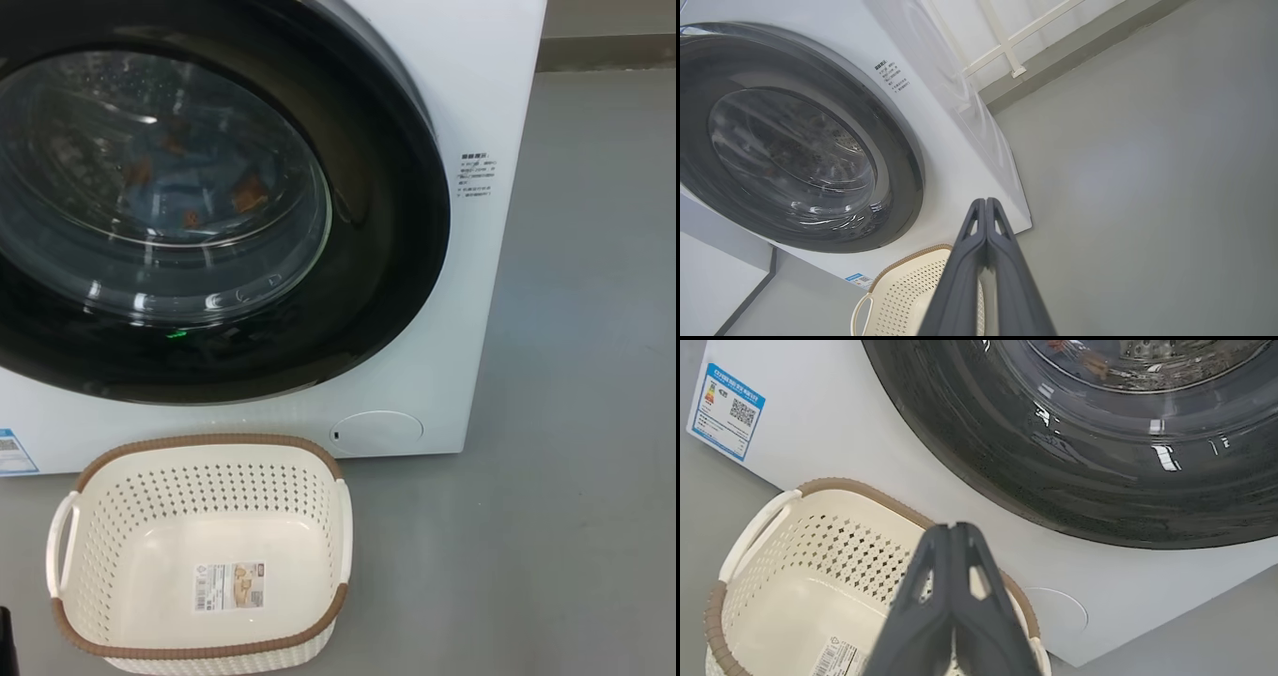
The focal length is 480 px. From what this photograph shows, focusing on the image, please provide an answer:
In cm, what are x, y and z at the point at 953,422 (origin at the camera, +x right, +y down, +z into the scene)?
(-2.3, -7.2, 39.3)

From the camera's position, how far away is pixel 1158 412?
408mm

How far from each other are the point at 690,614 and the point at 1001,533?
1.031 feet

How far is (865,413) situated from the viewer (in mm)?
446

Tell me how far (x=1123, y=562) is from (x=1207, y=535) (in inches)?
4.39

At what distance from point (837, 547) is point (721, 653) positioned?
202 mm

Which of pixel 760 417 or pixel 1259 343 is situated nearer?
pixel 1259 343

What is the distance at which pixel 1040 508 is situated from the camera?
436 millimetres

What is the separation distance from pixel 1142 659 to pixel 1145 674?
0.02 m

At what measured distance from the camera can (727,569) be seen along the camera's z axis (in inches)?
13.92

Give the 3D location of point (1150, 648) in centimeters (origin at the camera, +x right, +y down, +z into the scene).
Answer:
(27.6, 22.7, 80.6)

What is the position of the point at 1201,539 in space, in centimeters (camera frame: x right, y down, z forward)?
(19.1, 2.7, 41.9)

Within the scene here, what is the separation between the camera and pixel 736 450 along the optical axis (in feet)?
1.71

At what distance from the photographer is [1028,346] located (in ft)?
1.28

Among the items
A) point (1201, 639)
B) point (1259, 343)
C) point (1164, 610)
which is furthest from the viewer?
point (1201, 639)

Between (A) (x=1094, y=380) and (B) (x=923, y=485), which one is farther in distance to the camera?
(B) (x=923, y=485)

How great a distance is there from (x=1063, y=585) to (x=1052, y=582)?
0.01 meters

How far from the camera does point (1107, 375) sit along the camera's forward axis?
39.8cm

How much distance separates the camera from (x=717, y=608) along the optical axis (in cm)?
33.9

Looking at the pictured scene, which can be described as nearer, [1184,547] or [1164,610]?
[1184,547]

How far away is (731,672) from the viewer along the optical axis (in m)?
0.33

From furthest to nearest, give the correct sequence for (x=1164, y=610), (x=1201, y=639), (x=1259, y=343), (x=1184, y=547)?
1. (x=1201, y=639)
2. (x=1164, y=610)
3. (x=1184, y=547)
4. (x=1259, y=343)

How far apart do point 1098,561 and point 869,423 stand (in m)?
0.28
